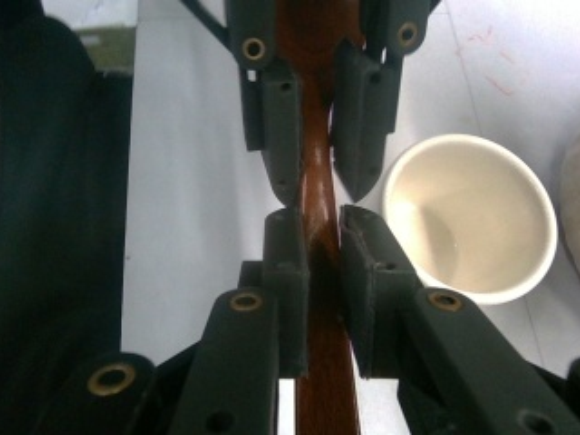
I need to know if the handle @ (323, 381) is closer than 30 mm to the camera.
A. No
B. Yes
A
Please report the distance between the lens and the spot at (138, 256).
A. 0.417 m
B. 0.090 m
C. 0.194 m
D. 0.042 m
C
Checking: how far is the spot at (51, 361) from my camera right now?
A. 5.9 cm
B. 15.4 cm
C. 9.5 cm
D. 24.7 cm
D
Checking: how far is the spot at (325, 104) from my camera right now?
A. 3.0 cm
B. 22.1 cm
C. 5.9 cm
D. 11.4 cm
D
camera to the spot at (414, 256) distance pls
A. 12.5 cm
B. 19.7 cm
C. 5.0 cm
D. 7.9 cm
B
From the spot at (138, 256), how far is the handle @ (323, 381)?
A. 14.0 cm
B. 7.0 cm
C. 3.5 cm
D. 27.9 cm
A
